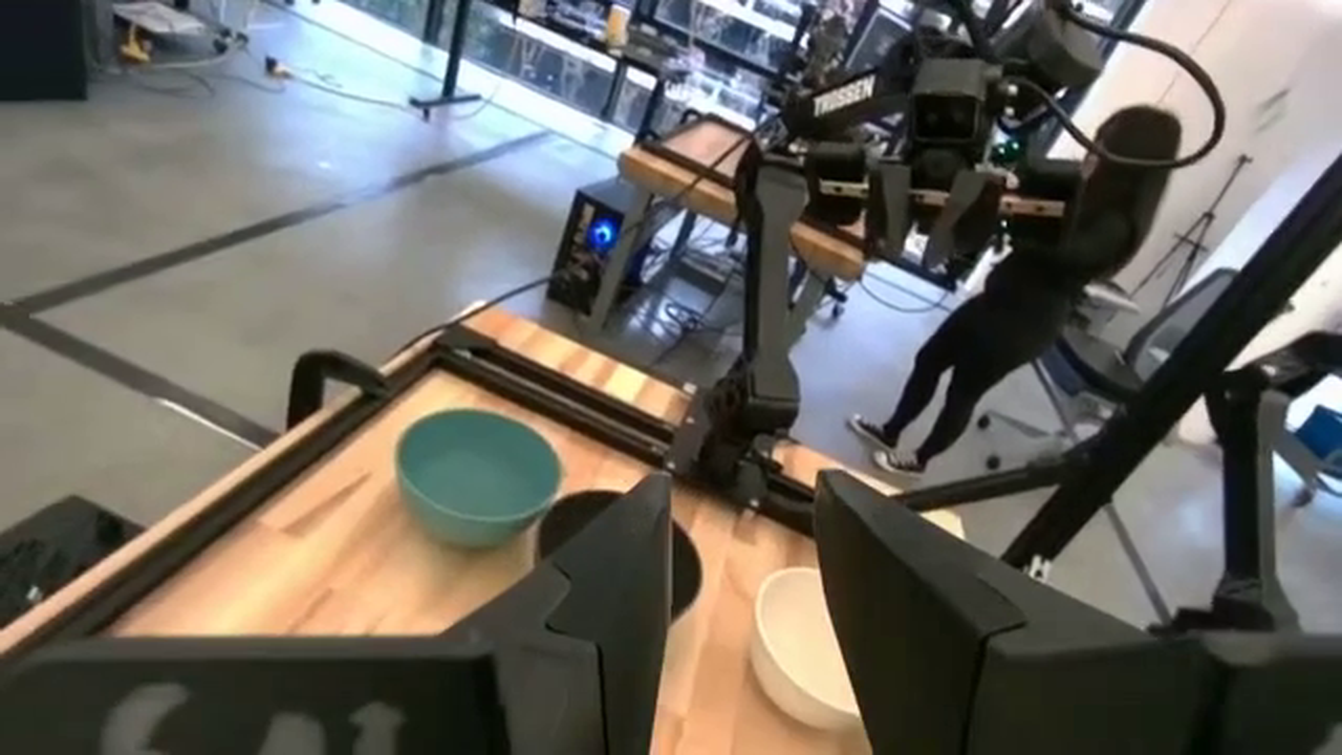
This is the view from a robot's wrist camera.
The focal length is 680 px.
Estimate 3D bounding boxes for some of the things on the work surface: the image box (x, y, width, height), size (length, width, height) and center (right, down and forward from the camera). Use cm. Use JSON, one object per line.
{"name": "teal bowl", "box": [396, 409, 166, 140], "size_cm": [14.5, 14.1, 7.1], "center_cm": [-18.5, 10.6, 63.6]}

